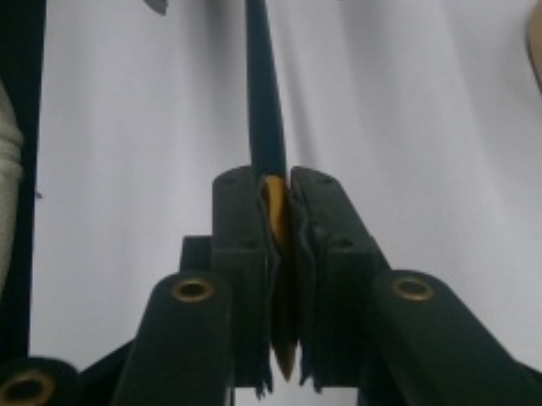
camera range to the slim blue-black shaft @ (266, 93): 133 millimeters
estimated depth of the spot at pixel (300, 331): 88 millimeters
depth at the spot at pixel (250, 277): 78 millimeters
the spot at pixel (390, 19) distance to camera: 246 millimeters
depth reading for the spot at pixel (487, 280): 214 millimeters
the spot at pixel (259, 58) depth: 147 millimeters
